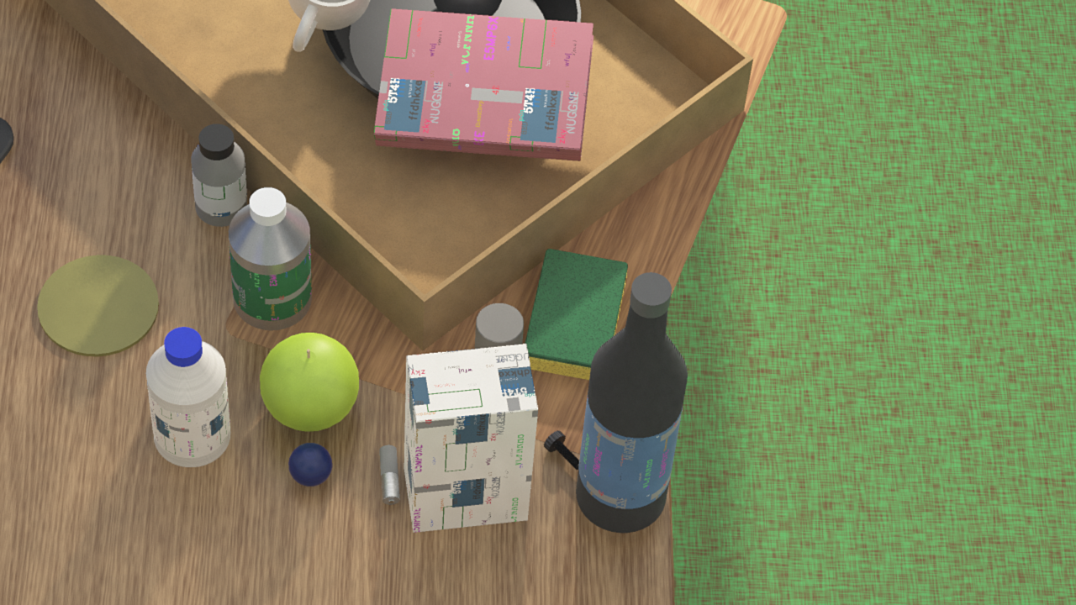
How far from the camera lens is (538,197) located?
2474mm

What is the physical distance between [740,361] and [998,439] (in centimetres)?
32.3

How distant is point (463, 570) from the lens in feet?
7.411

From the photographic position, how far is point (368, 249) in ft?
7.690

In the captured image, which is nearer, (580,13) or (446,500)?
(446,500)

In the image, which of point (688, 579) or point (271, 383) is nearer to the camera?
point (271, 383)

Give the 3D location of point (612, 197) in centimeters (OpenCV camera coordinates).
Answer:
(6.6, -9.3, 245.8)

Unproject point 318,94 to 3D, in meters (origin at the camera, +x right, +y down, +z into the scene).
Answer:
(-0.201, -0.190, 2.527)

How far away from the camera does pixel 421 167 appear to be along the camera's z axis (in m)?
2.486

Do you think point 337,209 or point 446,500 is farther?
point 337,209

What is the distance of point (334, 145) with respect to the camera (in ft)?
8.186

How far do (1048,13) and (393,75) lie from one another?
150.5 centimetres

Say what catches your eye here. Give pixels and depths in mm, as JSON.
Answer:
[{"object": "bolt", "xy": [558, 445], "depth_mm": 2317}, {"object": "ball", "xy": [310, 464], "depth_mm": 2269}]

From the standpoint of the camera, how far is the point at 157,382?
2.223m

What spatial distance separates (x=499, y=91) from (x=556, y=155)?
0.252 feet

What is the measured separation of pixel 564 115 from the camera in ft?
7.978

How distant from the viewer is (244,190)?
2.424 metres

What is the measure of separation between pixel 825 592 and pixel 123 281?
1.108 m
